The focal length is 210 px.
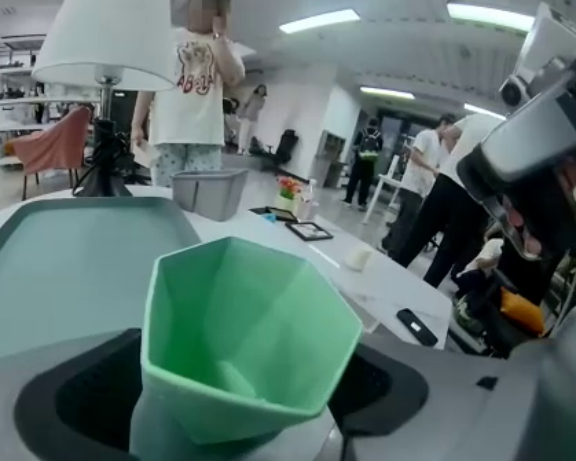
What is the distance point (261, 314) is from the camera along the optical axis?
111 millimetres

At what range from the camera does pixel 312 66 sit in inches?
155.41

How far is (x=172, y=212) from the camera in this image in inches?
10.63

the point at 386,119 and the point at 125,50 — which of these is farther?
the point at 386,119

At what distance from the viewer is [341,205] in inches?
150.69

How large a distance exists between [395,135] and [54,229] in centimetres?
634.5

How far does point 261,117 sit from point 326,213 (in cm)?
336.6

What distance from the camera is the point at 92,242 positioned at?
0.535ft

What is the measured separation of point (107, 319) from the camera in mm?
105

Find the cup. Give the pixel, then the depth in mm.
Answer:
(246, 340), 116 mm

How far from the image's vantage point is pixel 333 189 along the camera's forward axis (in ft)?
16.641

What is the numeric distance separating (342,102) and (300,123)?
41.60 inches

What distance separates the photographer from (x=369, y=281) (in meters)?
0.775

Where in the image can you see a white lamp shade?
(107,24)

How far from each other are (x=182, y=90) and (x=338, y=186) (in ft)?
15.547

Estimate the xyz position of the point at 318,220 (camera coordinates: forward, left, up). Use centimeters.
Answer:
(120.7, -17.3, 5.4)

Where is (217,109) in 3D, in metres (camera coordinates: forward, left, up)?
(0.866, 0.308, 0.583)

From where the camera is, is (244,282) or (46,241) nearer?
(244,282)

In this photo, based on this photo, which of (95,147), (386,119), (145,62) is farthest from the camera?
(386,119)
